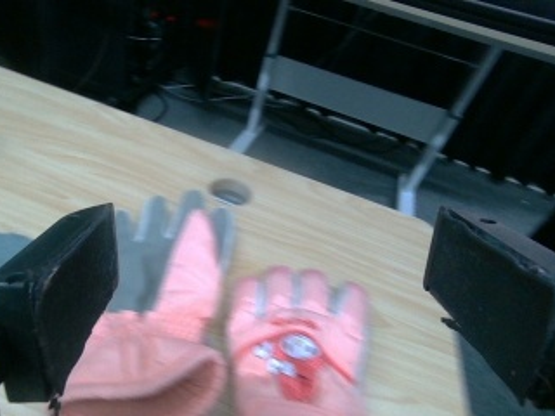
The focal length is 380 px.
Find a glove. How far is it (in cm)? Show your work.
Location: (297, 328)
Endpoints: (228, 341), (365, 341)
Apparent size = 365 - 228 = 137 px
True size ≈ 9.5 cm
Depth = focal length * true size / apparent size = 380 * 9.5 / 137 = 26.4 cm
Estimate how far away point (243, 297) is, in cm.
29.4
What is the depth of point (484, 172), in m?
2.038
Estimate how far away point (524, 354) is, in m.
0.065
